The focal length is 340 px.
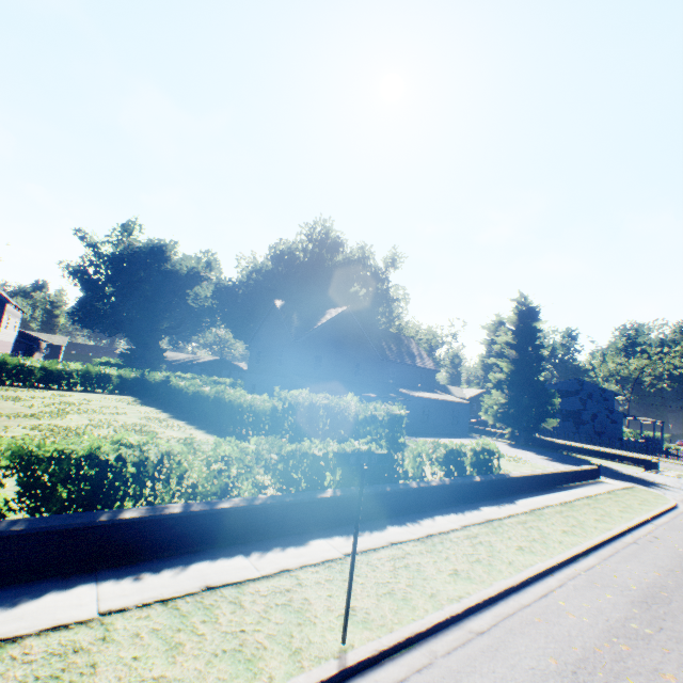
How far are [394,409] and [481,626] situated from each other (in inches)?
293

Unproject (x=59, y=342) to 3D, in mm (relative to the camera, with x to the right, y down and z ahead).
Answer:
(-65660, 124, 79438)

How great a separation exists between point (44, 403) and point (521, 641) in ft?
85.2

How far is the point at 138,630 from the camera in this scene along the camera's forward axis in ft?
13.7

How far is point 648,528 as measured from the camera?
11.5 metres

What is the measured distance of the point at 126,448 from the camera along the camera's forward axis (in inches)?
249

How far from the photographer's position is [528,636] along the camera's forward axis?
17.0 feet

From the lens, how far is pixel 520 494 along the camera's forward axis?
44.0 feet

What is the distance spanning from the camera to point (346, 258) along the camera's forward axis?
5453 centimetres

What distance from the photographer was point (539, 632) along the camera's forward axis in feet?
17.5

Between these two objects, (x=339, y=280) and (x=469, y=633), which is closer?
(x=469, y=633)

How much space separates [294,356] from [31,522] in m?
25.6

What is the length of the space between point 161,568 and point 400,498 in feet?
20.3

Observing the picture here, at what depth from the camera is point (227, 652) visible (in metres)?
4.01

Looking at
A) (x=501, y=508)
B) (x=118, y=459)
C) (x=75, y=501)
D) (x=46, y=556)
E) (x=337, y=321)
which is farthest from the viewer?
(x=337, y=321)

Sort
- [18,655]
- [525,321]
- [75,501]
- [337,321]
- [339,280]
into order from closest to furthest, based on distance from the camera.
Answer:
[18,655] < [75,501] < [337,321] < [525,321] < [339,280]

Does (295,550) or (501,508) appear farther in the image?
(501,508)

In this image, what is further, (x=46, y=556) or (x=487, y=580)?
(x=487, y=580)

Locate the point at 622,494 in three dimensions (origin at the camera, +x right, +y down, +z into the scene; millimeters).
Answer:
(13136, 7154, 15953)

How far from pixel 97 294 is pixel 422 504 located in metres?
71.0

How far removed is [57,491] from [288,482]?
4.35m

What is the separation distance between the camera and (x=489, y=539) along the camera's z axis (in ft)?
27.8

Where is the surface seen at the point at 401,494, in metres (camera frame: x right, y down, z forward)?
(1.70, 4.32, 9.63)
